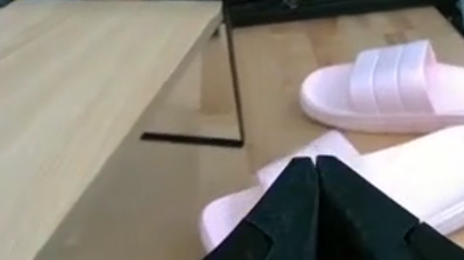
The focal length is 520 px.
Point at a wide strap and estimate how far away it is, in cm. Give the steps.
Pixel: (388, 80)
Edge pixels: (349, 77), (428, 77)
Apparent span = 428 - 349 = 79 px
Real span: about 7.3 cm
Distance = focal length * real span / apparent span = 520 * 7.3 / 79 = 48.1 cm
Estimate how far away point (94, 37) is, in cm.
38.3
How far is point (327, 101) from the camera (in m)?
0.511
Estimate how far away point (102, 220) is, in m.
0.432
